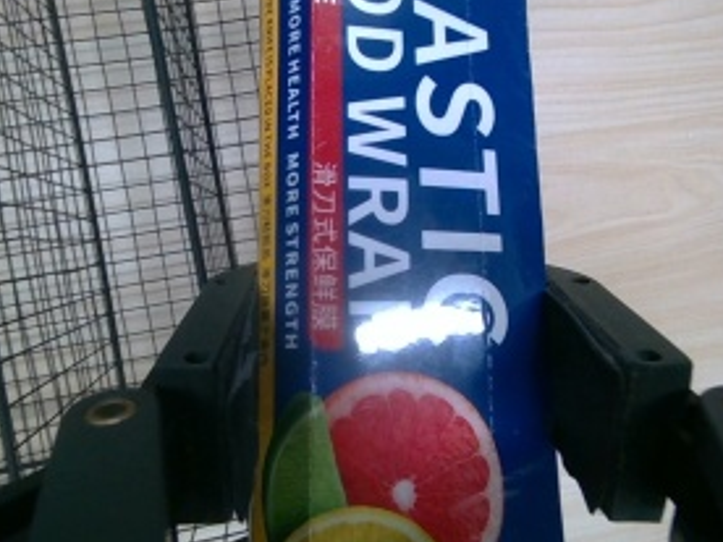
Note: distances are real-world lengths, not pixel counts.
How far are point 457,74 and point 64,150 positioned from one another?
28.8cm

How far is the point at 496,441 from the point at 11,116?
33.0 centimetres

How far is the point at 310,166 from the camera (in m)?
0.08

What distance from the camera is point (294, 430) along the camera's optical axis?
0.07 metres

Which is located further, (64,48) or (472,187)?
(64,48)

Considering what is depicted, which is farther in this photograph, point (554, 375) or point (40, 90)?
point (40, 90)

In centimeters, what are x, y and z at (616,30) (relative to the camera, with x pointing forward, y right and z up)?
(36.6, 16.3, 15.4)

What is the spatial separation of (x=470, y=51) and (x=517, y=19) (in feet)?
0.04

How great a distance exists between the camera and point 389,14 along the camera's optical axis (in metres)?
0.09

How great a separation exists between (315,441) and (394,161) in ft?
0.14

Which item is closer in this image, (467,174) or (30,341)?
(467,174)

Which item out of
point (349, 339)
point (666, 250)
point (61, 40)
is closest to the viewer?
point (349, 339)

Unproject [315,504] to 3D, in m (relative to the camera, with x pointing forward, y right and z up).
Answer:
(0.071, -0.006, -0.030)

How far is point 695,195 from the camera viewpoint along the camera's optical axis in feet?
1.25

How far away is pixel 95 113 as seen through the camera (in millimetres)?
312

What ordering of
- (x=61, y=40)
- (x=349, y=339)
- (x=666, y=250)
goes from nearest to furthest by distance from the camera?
(x=349, y=339), (x=61, y=40), (x=666, y=250)

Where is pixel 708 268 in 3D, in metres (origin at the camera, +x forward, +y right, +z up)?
(0.387, 0.232, 0.002)

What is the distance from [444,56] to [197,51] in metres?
0.27

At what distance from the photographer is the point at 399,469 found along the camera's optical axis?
7.5cm

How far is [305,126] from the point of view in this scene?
83 mm

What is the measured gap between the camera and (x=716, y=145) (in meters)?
0.38

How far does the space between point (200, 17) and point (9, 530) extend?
0.32 meters

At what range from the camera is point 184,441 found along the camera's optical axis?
0.07 m
